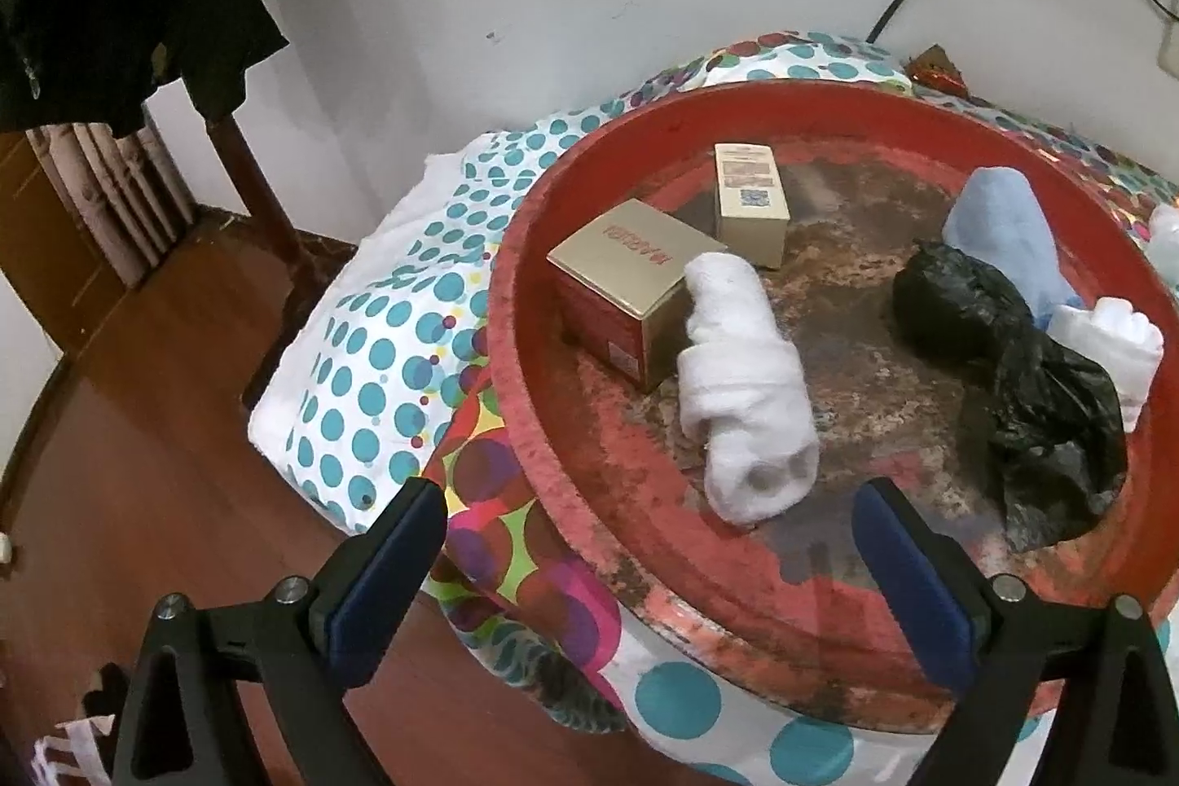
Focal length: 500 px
Would the blue rolled towel at (x=1001, y=234) be in the half of this photo touching the neighbouring image if the neighbour went on the right?
Options: no | yes
yes
Which side should I shove the black plastic bag at (x=1001, y=357) from, left or right, so it slides out of the frame across the more distant side edge?
Options: right | left
right
